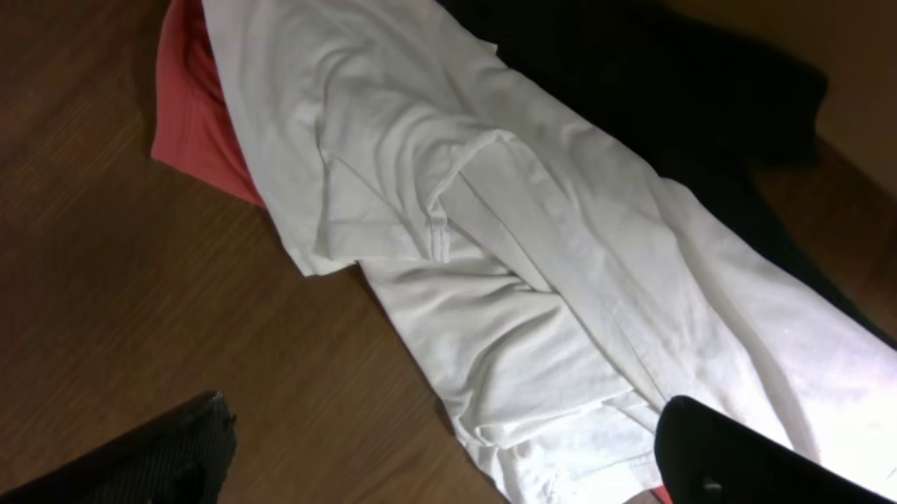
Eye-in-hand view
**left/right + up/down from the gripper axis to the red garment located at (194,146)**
Left: 16.1 cm, up: 1.2 cm.

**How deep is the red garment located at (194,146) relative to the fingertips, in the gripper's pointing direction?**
Approximately 21.7 cm.

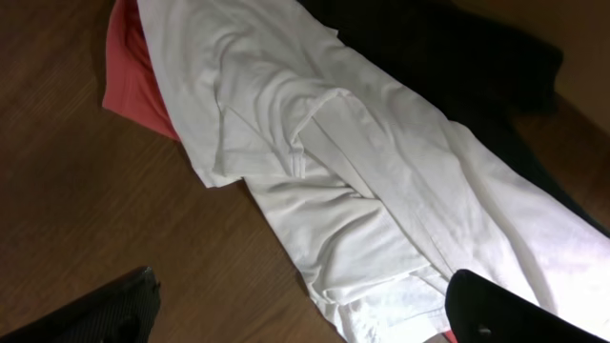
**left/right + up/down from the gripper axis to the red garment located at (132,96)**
Left: 16.1 cm, up: 1.5 cm.

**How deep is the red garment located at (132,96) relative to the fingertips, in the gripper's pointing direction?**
Approximately 21.7 cm.

